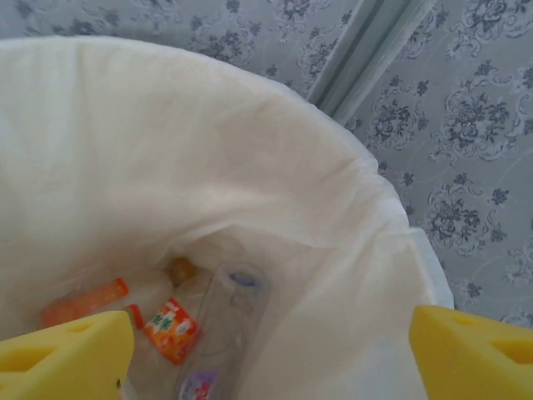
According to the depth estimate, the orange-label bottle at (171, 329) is 32 centimeters from the camera.
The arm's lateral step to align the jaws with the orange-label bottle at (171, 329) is 10 centimeters to the left.
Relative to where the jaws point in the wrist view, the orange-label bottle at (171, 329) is 18 centimeters down.
